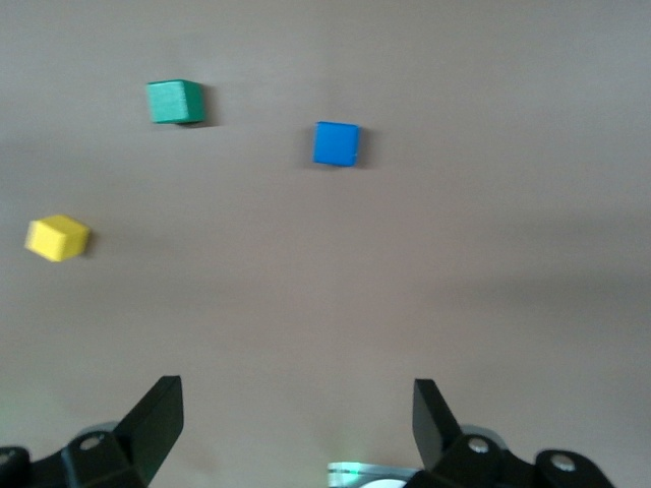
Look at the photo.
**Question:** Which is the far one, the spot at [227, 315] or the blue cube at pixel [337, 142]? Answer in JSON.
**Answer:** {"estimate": "spot at [227, 315]"}

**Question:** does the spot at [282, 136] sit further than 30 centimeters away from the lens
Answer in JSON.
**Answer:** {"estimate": true}

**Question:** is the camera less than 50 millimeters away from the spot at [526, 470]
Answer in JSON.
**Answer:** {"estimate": false}

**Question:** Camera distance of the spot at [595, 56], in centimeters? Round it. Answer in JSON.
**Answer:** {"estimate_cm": 45}

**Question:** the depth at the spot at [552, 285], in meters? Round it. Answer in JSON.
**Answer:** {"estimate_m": 0.53}

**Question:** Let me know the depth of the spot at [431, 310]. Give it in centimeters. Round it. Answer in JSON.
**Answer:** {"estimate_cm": 57}

